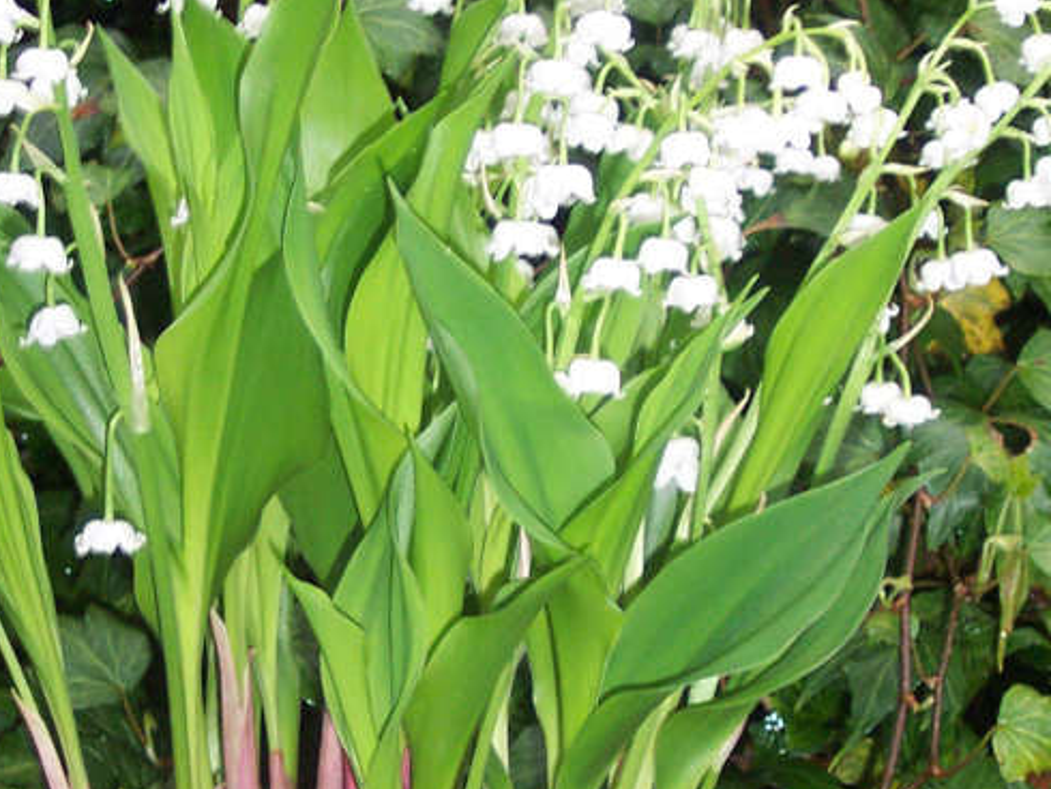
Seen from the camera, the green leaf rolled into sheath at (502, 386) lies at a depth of 23.7 inches.
